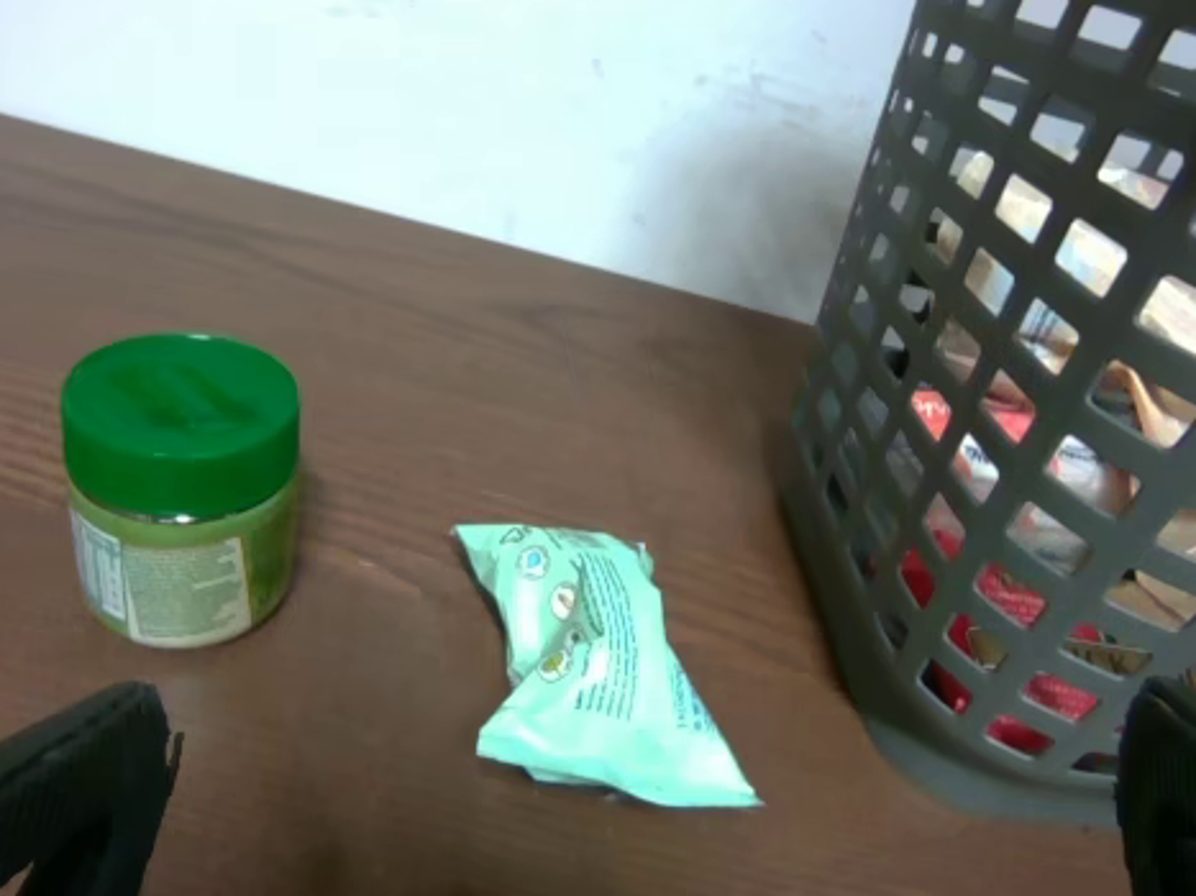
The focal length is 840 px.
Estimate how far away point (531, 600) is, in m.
0.284
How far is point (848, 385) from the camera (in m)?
0.339
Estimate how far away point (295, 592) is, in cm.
30.1
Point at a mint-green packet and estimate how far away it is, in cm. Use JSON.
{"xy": [600, 720], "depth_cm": 24.1}
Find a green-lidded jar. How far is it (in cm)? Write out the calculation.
Location: (180, 400)
Opposite edges: (180, 334), (180, 646)
Span in the image = 646 − 334 = 312 px
Physical span ≈ 9.9 cm
Distance from the camera = focal length × physical span / span in the image = 840 × 9.9 / 312 = 26.7 cm
